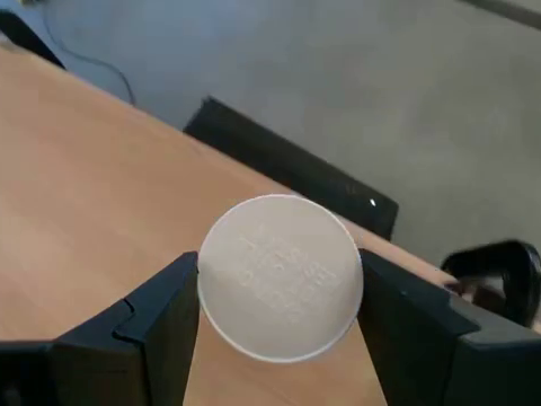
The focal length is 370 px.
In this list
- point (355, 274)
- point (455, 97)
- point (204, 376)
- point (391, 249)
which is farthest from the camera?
point (455, 97)

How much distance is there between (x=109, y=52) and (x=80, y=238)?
4.550 feet

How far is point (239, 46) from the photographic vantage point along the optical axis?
1346 mm

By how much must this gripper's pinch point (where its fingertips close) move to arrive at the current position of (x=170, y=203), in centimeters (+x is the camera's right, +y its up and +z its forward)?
(-5.9, 1.8, 9.2)

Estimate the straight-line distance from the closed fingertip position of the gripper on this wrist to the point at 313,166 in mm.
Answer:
531

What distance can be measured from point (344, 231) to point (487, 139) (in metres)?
1.37

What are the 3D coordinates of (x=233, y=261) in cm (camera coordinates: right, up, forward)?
(-1.0, -1.6, 9.7)

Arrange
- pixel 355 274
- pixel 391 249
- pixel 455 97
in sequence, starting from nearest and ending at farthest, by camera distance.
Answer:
pixel 355 274 → pixel 391 249 → pixel 455 97

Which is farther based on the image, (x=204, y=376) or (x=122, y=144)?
(x=122, y=144)

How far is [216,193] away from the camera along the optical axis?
20.2 cm

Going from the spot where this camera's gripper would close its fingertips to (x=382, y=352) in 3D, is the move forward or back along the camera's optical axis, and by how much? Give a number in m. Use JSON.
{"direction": "back", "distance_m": 0.024}

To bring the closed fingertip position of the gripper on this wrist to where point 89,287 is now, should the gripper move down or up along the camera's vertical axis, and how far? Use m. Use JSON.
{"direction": "down", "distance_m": 0.026}

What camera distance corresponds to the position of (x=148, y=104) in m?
1.27

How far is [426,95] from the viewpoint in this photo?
129.6 centimetres

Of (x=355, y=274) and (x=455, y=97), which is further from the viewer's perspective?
(x=455, y=97)

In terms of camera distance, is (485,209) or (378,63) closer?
(485,209)

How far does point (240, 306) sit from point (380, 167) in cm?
118.7

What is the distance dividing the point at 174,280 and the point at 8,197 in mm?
177

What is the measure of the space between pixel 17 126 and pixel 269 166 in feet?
1.38

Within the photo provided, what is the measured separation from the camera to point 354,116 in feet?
4.16

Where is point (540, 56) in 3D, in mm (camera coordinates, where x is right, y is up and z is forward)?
(944, 513, 1344)

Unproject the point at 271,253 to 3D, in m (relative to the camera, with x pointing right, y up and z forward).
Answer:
(0.000, -0.013, 0.098)

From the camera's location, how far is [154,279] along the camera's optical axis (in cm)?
8.3

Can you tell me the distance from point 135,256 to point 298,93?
1186 mm

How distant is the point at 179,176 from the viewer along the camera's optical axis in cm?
20.5

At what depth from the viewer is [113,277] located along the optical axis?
191mm

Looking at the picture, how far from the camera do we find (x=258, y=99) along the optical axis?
1281mm
